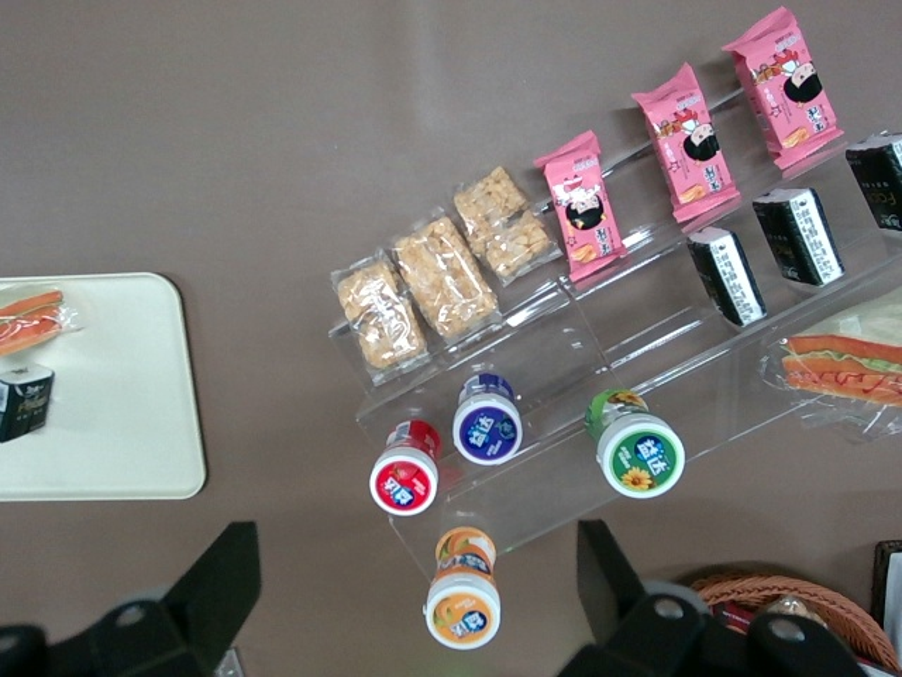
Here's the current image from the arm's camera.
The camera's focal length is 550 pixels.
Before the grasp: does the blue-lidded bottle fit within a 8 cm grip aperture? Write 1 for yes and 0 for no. 1
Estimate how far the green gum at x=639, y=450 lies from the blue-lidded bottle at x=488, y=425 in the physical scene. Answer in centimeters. 11.8 cm.
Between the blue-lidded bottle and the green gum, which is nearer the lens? The green gum.
